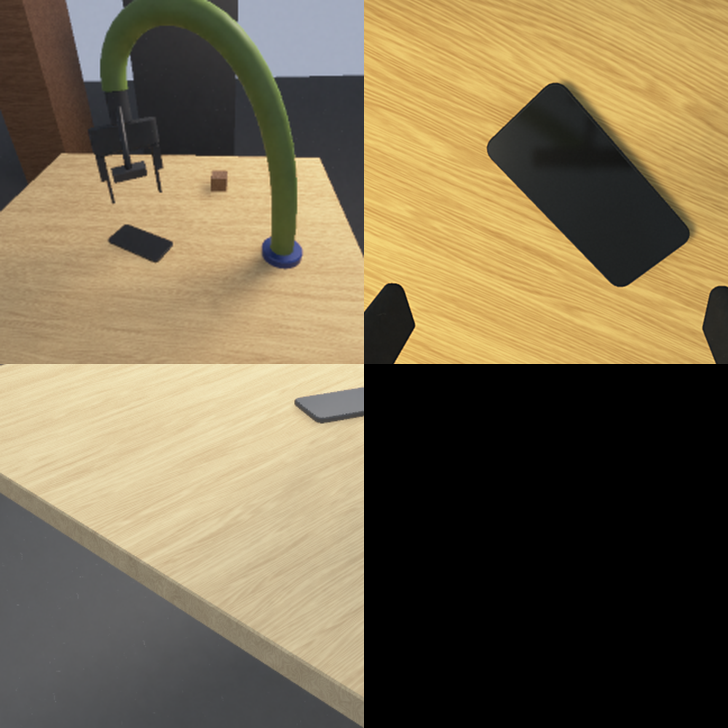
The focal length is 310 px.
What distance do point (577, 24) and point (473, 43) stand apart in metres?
0.074

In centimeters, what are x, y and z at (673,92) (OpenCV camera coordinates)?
(9.0, -6.3, 21.3)

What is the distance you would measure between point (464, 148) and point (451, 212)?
54mm

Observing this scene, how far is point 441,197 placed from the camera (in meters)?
0.260

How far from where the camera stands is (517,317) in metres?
0.281

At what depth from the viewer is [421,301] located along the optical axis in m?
0.290

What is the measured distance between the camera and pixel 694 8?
198mm

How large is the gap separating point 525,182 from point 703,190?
13.5cm

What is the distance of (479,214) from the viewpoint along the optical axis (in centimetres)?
25.9

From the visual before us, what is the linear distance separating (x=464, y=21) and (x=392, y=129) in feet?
0.317

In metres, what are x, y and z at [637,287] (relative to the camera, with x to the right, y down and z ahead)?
(0.076, 0.089, 0.257)

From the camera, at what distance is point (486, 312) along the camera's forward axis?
28.4 centimetres

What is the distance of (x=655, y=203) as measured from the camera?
0.747 ft

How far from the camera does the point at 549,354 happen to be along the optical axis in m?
0.287

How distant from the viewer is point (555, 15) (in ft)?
0.695

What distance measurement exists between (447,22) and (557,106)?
95mm

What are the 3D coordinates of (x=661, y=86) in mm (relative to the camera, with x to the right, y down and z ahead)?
(82, -67, 213)
